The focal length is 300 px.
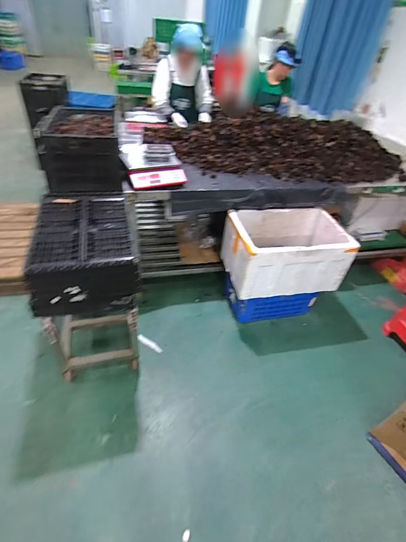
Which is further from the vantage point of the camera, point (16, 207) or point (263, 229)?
point (16, 207)

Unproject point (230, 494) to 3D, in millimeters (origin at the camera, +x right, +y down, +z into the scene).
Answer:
(117, 957, 1283)

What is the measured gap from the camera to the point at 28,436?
53.30 inches

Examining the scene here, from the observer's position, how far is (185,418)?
144.6cm

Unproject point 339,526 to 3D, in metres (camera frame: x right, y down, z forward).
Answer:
(0.558, 1.037, 1.220)

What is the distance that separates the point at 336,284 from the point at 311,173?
71.4cm

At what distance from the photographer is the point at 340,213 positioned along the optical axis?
230.9cm

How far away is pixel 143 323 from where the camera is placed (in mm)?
1816

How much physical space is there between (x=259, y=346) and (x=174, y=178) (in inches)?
45.66

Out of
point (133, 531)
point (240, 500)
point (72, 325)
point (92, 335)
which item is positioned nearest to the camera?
point (133, 531)

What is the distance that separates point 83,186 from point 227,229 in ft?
2.712

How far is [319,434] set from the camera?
145.7 centimetres

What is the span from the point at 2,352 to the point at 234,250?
1356mm

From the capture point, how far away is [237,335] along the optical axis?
1.845m

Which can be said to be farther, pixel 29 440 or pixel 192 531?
pixel 29 440

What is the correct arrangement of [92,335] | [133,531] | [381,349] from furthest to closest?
[381,349], [92,335], [133,531]

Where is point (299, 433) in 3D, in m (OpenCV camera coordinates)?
(0.468, 0.788, 1.453)

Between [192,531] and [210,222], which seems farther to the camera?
[210,222]

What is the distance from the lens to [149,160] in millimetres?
1653

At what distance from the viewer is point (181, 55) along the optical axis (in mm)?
2250

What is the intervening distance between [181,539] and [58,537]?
0.462 metres

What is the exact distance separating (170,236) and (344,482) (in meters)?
1.691

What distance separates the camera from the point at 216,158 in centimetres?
194.0
